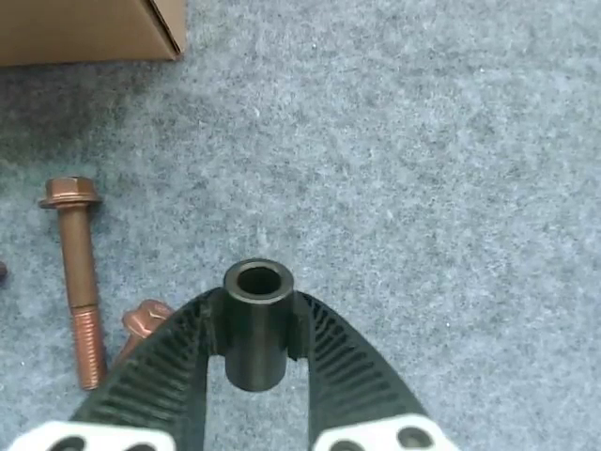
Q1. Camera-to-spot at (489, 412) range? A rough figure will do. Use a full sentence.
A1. Seen from the camera, the spot at (489, 412) lies at a depth of 150 millimeters.

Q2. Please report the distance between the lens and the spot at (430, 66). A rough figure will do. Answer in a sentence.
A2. The distance between the camera and the spot at (430, 66) comes out to 160 millimeters.

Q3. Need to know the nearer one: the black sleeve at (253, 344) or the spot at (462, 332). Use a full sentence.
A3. In the comparison between the black sleeve at (253, 344) and the spot at (462, 332), the closer to the camera is the black sleeve at (253, 344).

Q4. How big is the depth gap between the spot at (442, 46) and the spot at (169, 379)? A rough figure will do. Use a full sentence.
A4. The front-to-back separation from the spot at (169, 379) back to the spot at (442, 46) is 74 millimeters.

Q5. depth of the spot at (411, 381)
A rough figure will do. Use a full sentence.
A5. The camera is separated from the spot at (411, 381) by 152 millimeters.

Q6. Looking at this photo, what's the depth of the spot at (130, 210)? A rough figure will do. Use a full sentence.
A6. From the viewpoint of this photo, the spot at (130, 210) is 158 millimeters away.

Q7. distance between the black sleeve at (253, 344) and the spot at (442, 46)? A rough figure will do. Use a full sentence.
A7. The distance separating the black sleeve at (253, 344) and the spot at (442, 46) is roughly 128 millimeters.

